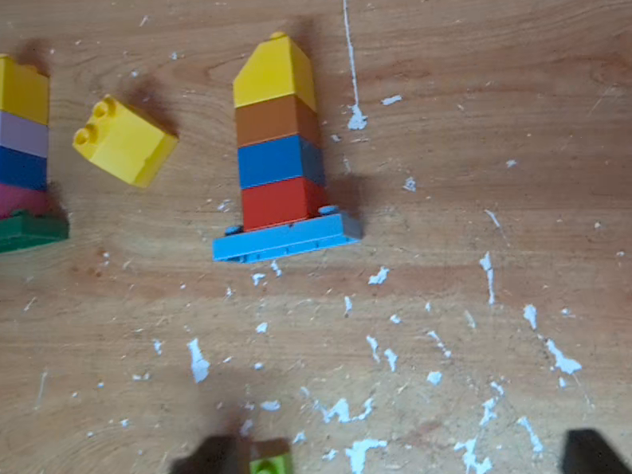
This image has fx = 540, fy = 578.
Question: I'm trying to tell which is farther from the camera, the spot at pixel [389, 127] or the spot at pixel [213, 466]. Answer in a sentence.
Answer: That would be the spot at pixel [389, 127].

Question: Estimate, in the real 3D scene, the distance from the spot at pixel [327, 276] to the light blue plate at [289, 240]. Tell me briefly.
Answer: Roughly 3.5 centimetres.

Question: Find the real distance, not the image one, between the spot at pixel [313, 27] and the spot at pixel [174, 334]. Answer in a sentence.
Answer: I'd say 17.2 centimetres.

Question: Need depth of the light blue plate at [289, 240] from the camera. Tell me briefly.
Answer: Roughly 25.4 centimetres.

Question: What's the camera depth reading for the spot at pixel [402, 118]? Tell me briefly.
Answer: Depth: 27.2 centimetres.

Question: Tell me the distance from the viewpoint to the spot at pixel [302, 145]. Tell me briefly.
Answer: Maybe 25.9 centimetres.

